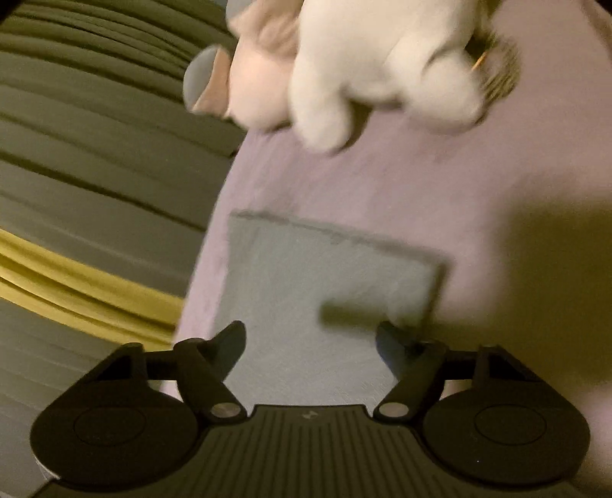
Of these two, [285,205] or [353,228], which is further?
[285,205]

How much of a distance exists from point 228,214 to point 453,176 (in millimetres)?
365

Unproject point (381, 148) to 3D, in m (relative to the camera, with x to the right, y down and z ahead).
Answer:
(0.059, -0.093, 0.219)

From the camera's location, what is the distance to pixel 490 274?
0.13 meters

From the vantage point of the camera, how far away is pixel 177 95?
37.93 inches

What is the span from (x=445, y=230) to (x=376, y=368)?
3.61 inches

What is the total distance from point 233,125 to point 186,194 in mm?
358

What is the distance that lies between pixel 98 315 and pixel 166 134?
2.617 feet

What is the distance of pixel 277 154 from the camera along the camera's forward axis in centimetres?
37.4

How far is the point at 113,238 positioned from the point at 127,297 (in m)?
0.26

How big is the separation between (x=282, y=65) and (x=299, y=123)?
8.5cm

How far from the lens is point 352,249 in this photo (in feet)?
0.68

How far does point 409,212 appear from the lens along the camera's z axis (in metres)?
0.18

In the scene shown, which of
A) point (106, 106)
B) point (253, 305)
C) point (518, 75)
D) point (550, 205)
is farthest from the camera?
point (106, 106)

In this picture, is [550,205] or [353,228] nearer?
[550,205]

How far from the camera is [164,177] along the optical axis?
1.02 meters

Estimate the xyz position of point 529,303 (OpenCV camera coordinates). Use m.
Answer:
(0.104, 0.020, 0.106)

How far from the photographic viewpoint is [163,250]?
1080 millimetres

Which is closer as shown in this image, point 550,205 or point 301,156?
point 550,205

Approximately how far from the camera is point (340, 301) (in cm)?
20.1

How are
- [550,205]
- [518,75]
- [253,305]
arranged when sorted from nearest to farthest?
[550,205] < [518,75] < [253,305]

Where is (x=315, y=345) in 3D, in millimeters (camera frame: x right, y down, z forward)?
(5, 61, 205)

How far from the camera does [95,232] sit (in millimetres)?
909
